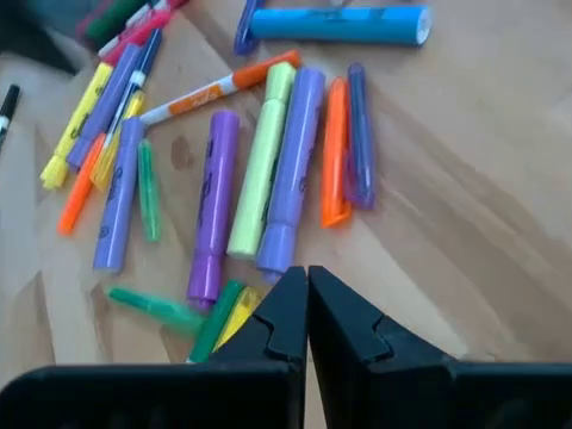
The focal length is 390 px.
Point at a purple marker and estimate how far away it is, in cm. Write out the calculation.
Location: (285, 207)
Opposite edges: (270, 280), (314, 69)
Apparent size = √((314 − 270)² + (280 − 69)²) = 216 px
Real size ≈ 12.0 cm
Depth = focal length × real size ÷ apparent size = 390 × 12.0 ÷ 216 = 21.7 cm
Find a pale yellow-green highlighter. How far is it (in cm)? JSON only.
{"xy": [267, 142], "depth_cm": 21.8}
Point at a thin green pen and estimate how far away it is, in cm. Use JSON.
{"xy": [148, 180], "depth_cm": 27.1}
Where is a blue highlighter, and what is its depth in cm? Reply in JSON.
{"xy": [397, 24], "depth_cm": 20.4}
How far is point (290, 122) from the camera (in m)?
0.21
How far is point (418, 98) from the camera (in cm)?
19.7
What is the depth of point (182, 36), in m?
0.33
